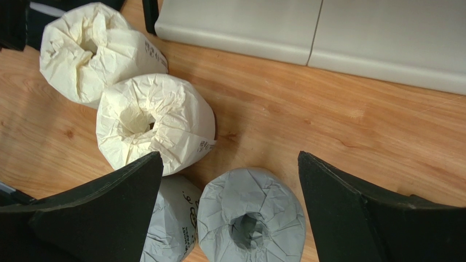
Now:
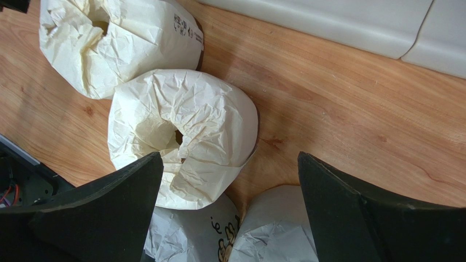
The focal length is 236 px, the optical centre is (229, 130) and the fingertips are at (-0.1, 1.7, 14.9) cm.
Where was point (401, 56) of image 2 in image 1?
[306, 63]
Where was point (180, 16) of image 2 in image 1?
[149, 43]
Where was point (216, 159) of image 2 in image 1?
[180, 125]
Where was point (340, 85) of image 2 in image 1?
[272, 87]
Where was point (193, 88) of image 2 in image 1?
[161, 84]
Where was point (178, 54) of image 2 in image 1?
[149, 70]
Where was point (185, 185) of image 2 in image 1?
[160, 146]
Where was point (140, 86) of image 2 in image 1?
[122, 86]
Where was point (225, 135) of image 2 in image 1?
[186, 110]
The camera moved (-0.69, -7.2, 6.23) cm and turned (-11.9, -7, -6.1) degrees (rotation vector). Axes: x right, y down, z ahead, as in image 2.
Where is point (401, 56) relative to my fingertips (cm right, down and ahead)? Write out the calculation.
Match in image 1: (306, 63)
Lens distortion: small
Corrected for the turn = (306, 63) rotated by (11.9, 7, 6.1) degrees = (358, 12)
Disparity in y = 12 − 56 = -44 px
Pixels from centre = 12 − 130 = -118 px
Depth = (focal length × move down − pixels from centre × move ahead) ÷ disparity = (236 × (-7.2) − (-118) × 6.23) ÷ (-44) = (-1699.2 − (-735.14)) ÷ (-44) = -964.06 ÷ (-44) = 21.9 cm
Right of the camera ≈ 16.2 cm
Down from the camera ≈ -7.0 cm
Offset = (right, down, depth) − fingertips = (16.2, -7.0, 21.9) − (-0.1, 1.7, 14.9) = (16.3, -8.7, 7.0) cm
Is that point where the fingertips would close? no
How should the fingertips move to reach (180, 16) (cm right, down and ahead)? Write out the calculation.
Match in image 1: (149, 43)
Lens distortion: small
Corrected for the turn = (149, 43) rotated by (11.9, 7, 6.1) degrees = (186, -22)
Disparity in y = -22 − 16 = -38 px
Pixels from centre = -22 − 130 = -152 px
Depth = (focal length × move down − pixels from centre × move ahead) ÷ disparity = (236 × (-7.2) − (-152) × 6.23) ÷ (-38) = (-1699.2 − (-946.96)) ÷ (-38) = -752.24 ÷ (-38) = 19.8 cm
Right of the camera = (x − centre x) × depth ÷ focal length = (180 − 229) × 19.8 ÷ 236 = -4.1 cm
Down from the camera = (y − centre y) × depth ÷ focal length = (16 − 130) × 19.8 ÷ 236 = -9.6 cm
Offset = (right, down, depth) − fingertips = (-4.1, -9.6, 19.8) − (-0.1, 1.7, 14.9) = (-4.0, -11.3, 4.9) cm
Is that point where the fingertips would close? no
